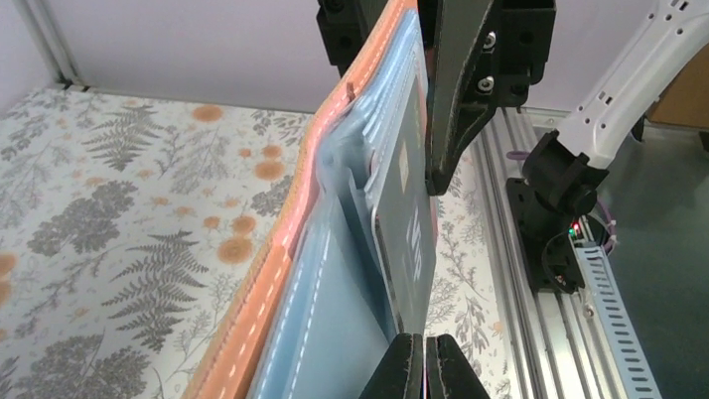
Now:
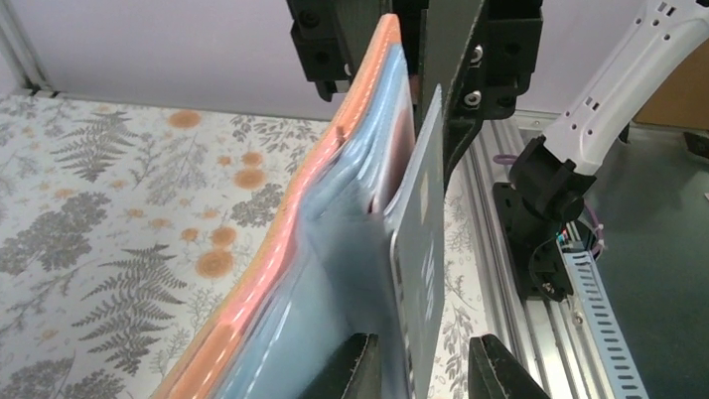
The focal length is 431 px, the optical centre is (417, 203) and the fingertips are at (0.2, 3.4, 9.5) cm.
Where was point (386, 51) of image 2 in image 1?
[400, 15]
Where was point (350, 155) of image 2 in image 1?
[360, 109]
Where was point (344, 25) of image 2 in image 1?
[365, 10]
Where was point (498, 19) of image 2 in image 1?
[513, 8]
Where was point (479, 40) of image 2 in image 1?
[492, 26]
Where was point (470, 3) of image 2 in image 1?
out of view
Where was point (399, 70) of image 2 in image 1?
[412, 37]
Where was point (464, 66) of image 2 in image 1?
[476, 50]
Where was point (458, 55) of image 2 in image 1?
[471, 38]
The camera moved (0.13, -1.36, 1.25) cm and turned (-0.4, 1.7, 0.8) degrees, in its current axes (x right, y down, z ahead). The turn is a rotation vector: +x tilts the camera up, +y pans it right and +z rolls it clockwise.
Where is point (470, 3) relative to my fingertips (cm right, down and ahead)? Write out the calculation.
Same point in image 1: out of view, so can't triangulate
Estimated depth: about 14.4 cm
Right of the camera = (x - centre x) * depth / focal length = (470 - 417) * 14.4 / 431 = 1.8 cm
Down from the camera = (y - centre y) * depth / focal length = (3 - 203) * 14.4 / 431 = -6.7 cm
Offset = (right, down, depth) - fingertips = (1.8, -6.7, 14.4) - (0.2, 3.4, 9.5) = (1.6, -10.1, 4.9) cm
Between the fingers? no
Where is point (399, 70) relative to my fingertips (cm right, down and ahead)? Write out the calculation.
Same point in image 1: (412, 37)
Lens distortion: small
Without the rotation = (412, 37) rotated by (0.4, -1.7, -0.8) degrees = (397, 34)
Parallax in y = 34 - 70 = -36 px
Pixels from centre = 34 - 203 = -169 px
Depth = (focal length * move down - pixels from centre * move ahead) / parallax = (431 * (-1.36) - (-169) * 1.25) / (-36) = (-586.16 - (-211.25)) / (-36) = -374.91 / (-36) = 10.4 cm
Right of the camera = (x - centre x) * depth / focal length = (399 - 417) * 10.4 / 431 = -0.4 cm
Down from the camera = (y - centre y) * depth / focal length = (70 - 203) * 10.4 / 431 = -3.2 cm
Offset = (right, down, depth) - fingertips = (-0.4, -3.2, 10.4) - (0.2, 3.4, 9.5) = (-0.6, -6.6, 0.9) cm
Between the fingers? no
